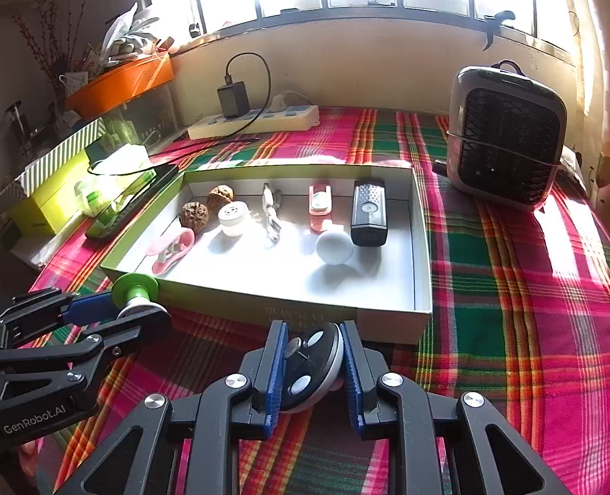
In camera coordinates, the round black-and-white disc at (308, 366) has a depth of 9.6 centimeters.
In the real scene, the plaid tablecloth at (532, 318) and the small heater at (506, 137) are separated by 15.3 centimeters, point to point.
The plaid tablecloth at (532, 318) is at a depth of 13.7 centimeters.
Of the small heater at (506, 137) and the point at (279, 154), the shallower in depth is the small heater at (506, 137).
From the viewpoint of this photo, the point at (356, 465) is 10.1 centimeters away.
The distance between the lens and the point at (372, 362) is 8.9 centimeters.
